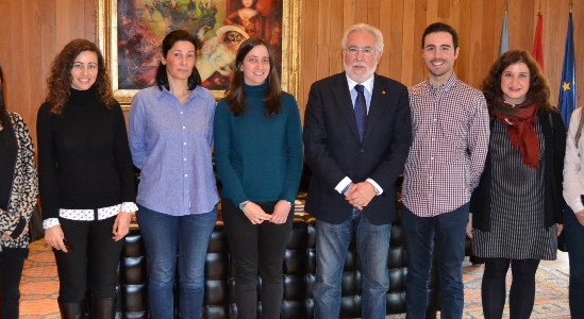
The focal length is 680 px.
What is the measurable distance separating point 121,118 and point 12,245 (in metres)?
0.71

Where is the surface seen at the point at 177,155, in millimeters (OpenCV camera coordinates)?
(-521, -17, 3097)

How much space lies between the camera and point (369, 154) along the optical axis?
320cm

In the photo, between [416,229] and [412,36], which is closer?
[416,229]

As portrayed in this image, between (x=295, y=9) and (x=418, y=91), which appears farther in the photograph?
(x=295, y=9)

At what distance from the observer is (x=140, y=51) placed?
6.47 meters

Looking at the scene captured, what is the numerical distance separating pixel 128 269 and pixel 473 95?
6.31 feet

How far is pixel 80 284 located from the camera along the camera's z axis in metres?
3.02

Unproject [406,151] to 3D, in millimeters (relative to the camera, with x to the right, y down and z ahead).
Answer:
(543, -38, 3232)

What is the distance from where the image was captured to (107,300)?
311 centimetres

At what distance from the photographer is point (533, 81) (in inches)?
127

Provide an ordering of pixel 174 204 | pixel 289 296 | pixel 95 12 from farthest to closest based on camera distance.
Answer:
pixel 95 12 > pixel 289 296 > pixel 174 204

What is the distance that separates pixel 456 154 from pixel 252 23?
3919 mm

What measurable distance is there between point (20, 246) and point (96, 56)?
0.87 m

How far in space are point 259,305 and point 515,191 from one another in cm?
145

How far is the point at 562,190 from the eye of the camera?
10.7 feet

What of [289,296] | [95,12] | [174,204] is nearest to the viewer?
[174,204]

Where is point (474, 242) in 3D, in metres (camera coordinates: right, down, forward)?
(0.88, 0.40, 3.29)

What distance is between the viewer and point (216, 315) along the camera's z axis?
3.65 m

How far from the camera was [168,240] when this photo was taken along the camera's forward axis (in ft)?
10.4

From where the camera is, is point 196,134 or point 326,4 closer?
point 196,134

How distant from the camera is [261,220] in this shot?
314cm

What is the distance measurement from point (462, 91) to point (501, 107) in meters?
0.21
